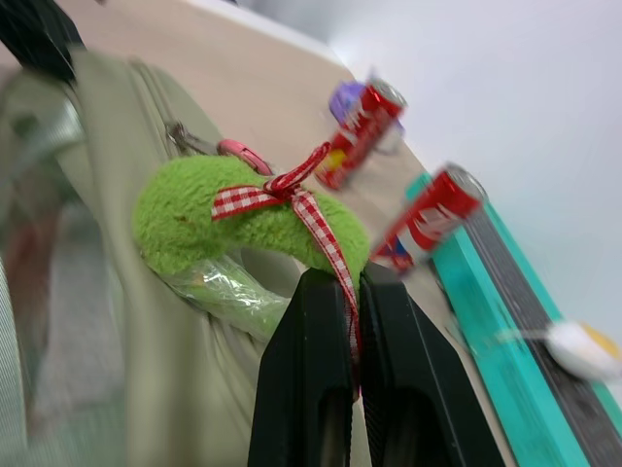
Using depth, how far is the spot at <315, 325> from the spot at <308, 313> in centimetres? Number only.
0.3
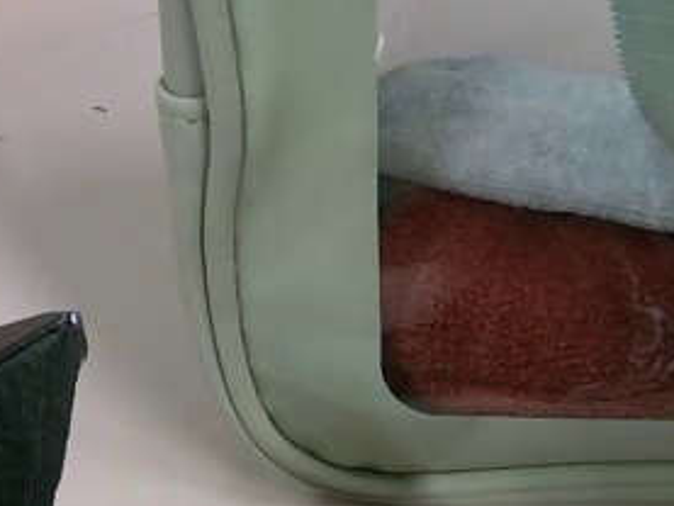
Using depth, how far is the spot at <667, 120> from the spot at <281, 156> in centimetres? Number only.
5.0
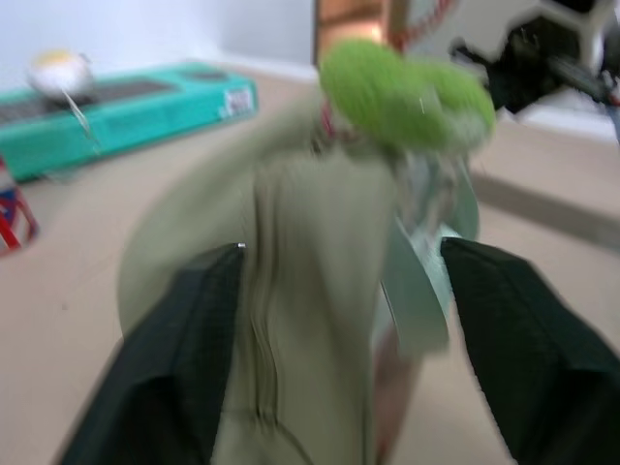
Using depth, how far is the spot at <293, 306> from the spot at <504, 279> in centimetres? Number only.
5.5
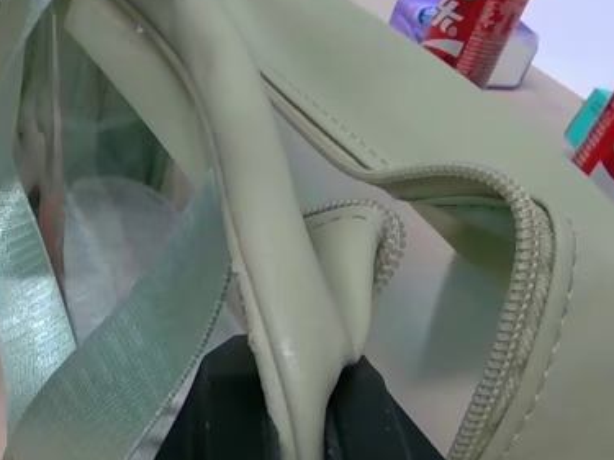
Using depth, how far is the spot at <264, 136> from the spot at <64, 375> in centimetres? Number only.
6.1
